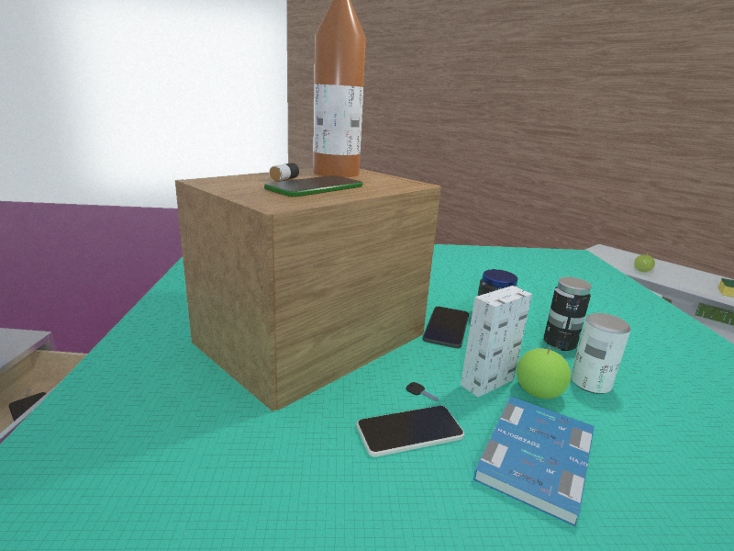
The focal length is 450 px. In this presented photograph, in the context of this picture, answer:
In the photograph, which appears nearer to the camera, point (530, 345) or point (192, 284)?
point (192, 284)

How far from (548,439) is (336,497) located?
0.299m

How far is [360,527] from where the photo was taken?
49.2cm

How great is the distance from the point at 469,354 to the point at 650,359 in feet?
1.344

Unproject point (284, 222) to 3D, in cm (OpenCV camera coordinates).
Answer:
(-10.4, -6.7, 56.7)

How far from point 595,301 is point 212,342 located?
0.897 m

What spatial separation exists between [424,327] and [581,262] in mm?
718

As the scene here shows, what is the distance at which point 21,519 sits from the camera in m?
0.478

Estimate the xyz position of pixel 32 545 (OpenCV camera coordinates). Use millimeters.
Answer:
(-338, 273, 452)

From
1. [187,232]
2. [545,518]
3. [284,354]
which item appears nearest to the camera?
[545,518]

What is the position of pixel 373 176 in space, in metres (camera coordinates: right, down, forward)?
(0.013, -0.187, 0.847)

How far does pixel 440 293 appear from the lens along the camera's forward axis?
3.594 feet

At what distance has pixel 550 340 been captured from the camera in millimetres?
874

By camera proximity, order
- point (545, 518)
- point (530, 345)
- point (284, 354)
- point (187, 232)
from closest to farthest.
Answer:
point (545, 518)
point (284, 354)
point (187, 232)
point (530, 345)

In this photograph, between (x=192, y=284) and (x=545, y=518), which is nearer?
(x=545, y=518)

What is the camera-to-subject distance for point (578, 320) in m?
0.841

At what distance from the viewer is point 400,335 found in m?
0.841

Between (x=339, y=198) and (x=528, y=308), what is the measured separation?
0.346 meters

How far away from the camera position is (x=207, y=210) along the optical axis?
656 mm

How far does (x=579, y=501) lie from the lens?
1.702 feet

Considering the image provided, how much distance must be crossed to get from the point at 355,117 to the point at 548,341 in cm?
56.4

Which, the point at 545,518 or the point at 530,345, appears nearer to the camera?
the point at 545,518

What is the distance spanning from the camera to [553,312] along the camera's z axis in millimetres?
861
